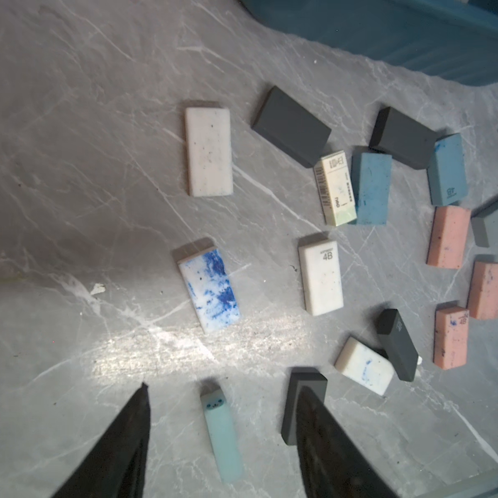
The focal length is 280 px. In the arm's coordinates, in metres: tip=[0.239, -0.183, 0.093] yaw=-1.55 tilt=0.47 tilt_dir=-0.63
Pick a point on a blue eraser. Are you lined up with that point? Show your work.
Blue eraser: pixel (446, 170)
Going straight down, the gripper lands at: (188, 318)
Offset right in the image ≈ 0.186 m
Offset up in the image ≈ 0.088 m
Image right, in the arm's axes = (cos(yaw), sin(yaw)) = (cos(-1.55), sin(-1.55)) = (0.021, -1.000)
Image up, in the arm's axes = (-sin(yaw), cos(yaw)) = (1.000, 0.021)
Move = offset right * image right + offset up * image up = 0.186 * (0.021, -1.000) + 0.088 * (1.000, 0.021) = (0.092, -0.184) m
Target = tip + move = (0.239, -0.183) + (0.092, -0.184) = (0.331, -0.367) m
Length of the move = sqrt(0.092^2 + (-0.184)^2) = 0.206 m
Lined up (within 0.02 m)? 0.206 >= 0.02, so no
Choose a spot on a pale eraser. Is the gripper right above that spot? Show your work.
Pale eraser: pixel (208, 125)
Going straight down, the gripper lands at: (188, 318)
Offset right in the image ≈ 0.011 m
Offset up in the image ≈ 0.105 m
Image right, in the arm's axes = (cos(yaw), sin(yaw)) = (cos(-1.55), sin(-1.55)) = (0.021, -1.000)
Image up, in the arm's axes = (-sin(yaw), cos(yaw)) = (1.000, 0.021)
Move = offset right * image right + offset up * image up = 0.011 * (0.021, -1.000) + 0.105 * (1.000, 0.021) = (0.105, -0.009) m
Target = tip + move = (0.239, -0.183) + (0.105, -0.009) = (0.344, -0.192) m
Length of the move = sqrt(0.105^2 + (-0.009)^2) = 0.105 m
Lined up (within 0.02 m)? 0.105 >= 0.02, so no
